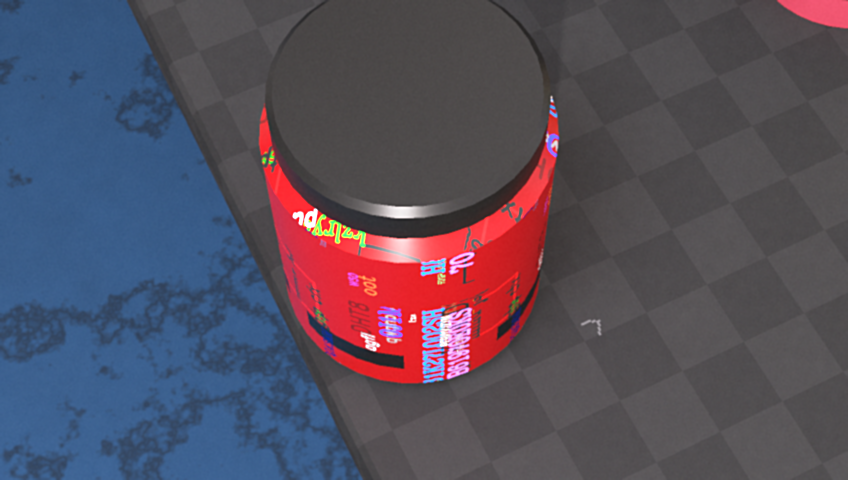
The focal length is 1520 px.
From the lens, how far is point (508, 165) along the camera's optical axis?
379 millimetres

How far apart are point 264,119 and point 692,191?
15.9 centimetres

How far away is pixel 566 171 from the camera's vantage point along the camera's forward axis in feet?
1.643

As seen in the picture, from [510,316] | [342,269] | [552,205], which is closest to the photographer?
[342,269]

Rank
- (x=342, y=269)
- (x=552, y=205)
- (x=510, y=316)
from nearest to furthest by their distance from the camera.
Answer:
(x=342, y=269)
(x=510, y=316)
(x=552, y=205)

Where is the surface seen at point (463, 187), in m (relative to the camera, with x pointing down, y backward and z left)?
(-0.013, -0.376, -0.010)

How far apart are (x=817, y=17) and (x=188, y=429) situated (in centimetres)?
81.2

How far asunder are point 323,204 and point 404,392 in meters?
0.102

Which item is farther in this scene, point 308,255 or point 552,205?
point 552,205

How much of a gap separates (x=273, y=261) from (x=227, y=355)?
79.0 cm

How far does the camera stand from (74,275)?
129.8 centimetres

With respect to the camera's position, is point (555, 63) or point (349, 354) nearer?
point (349, 354)

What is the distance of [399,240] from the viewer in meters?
0.387

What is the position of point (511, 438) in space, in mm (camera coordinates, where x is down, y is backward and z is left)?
(60, -457, -26)

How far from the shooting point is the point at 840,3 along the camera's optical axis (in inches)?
20.31

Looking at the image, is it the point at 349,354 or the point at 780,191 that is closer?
the point at 349,354

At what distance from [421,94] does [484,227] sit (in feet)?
0.124

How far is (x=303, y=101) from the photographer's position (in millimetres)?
388

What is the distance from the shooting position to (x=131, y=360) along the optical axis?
1261 millimetres

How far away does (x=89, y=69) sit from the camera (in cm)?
139.7

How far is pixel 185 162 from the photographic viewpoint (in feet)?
4.428

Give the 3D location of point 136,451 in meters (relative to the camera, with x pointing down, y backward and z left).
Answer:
(0.171, -1.223, 0.232)

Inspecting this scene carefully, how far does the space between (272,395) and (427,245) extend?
0.876m
